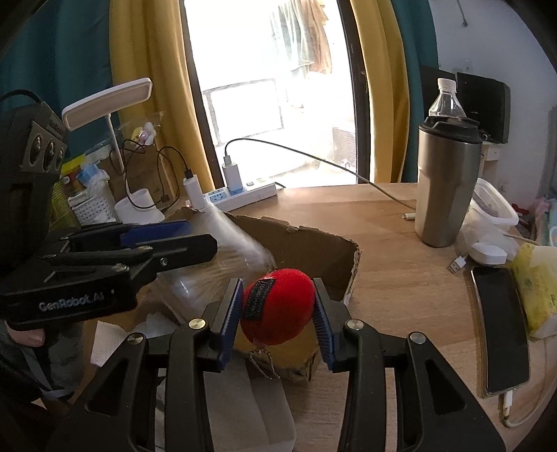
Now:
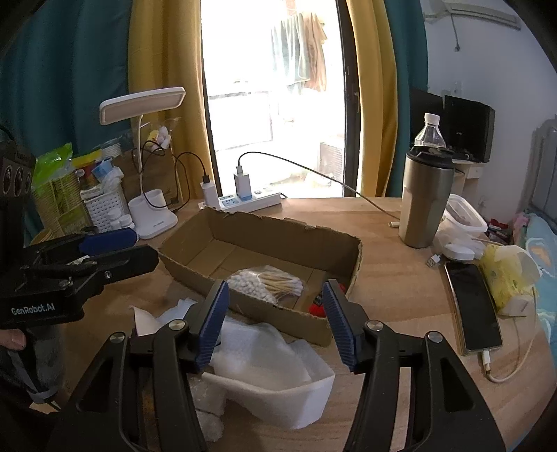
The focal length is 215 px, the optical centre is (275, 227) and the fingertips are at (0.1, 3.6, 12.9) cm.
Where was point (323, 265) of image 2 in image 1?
[312, 273]
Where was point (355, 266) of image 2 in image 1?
[350, 275]
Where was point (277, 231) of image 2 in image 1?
[256, 233]
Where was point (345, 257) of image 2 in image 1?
[337, 264]
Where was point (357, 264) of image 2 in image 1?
[352, 273]
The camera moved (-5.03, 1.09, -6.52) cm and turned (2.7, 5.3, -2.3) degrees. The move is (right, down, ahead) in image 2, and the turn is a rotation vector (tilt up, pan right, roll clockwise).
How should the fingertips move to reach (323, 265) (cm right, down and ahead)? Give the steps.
Match in image 1: (312, 273)
Lens distortion: small
Without the rotation = (312, 273) rotated by (-2.7, -5.3, 2.3) degrees = (290, 284)
Shift in x = 290 - 323 = -33 px
Pixels from centre = 290 - 275 = 15 px
Depth = (focal length × move right - pixels from centre × move ahead) / shift = (215 × (-5.03) - 15 × (-6.52)) / (-33) = (-1081.45 - (-97.8)) / (-33) = -983.65 / (-33) = 29.8 cm
Right of the camera ≈ 6.8 cm
Down from the camera ≈ 5.4 cm
Offset = (right, down, depth) - fingertips = (6.8, 5.4, 29.8) - (0.1, 3.6, 12.9) = (6.7, 1.8, 16.9) cm
Is that point where the fingertips would close? no
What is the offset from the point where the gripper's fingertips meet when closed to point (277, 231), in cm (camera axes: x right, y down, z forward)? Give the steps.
Match in image 1: (256, 233)
Lens distortion: small
Without the rotation = (256, 233) rotated by (-2.7, -5.3, 2.3) degrees = (235, 242)
Shift in x = 235 - 277 = -42 px
Pixels from centre = 235 - 275 = -40 px
Depth = (focal length × move right - pixels from centre × move ahead) / shift = (215 × (-5.03) - (-40) × (-6.52)) / (-42) = (-1081.45 - 260.8) / (-42) = -1342.25 / (-42) = 32.0 cm
Right of the camera = (x - centre x) × depth / focal length = (277 - 275) × 32.0 / 215 = 0.3 cm
Down from the camera = (y - centre y) × depth / focal length = (231 - 227) × 32.0 / 215 = 0.6 cm
Offset = (right, down, depth) - fingertips = (0.3, 0.6, 32.0) - (0.1, 3.6, 12.9) = (0.2, -3.0, 19.1) cm
Is that point where the fingertips would close? no
